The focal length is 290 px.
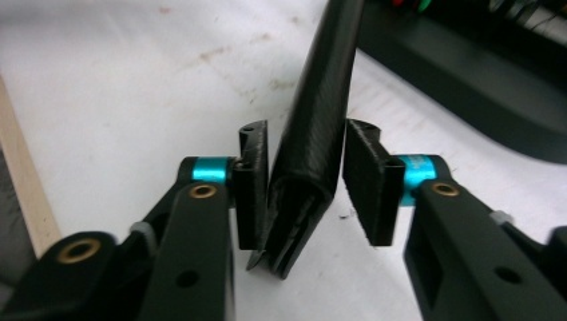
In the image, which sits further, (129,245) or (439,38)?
(439,38)

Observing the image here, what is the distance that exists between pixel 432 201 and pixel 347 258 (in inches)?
3.92

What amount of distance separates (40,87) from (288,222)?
22.8cm

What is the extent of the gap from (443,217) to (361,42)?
25.6cm

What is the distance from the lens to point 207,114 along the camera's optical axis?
0.215m

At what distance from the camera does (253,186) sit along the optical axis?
0.082 meters

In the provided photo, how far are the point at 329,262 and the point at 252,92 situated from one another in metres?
0.144

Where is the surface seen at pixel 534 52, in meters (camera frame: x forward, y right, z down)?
(0.302, 0.262, -0.112)

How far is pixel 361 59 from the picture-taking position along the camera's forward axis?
0.925ft

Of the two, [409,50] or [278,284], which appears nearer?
[278,284]

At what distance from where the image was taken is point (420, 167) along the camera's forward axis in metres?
0.084

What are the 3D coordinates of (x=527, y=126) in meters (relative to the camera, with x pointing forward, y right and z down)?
(0.209, 0.177, -0.024)

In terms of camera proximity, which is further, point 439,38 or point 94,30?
point 439,38

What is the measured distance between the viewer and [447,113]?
24.6cm

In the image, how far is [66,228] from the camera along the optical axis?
0.153 meters

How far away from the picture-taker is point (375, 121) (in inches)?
9.07

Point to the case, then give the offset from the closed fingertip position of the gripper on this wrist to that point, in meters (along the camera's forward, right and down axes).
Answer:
[314,134], offset (-0.014, 0.002, -0.015)

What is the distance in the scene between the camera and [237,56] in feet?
0.864
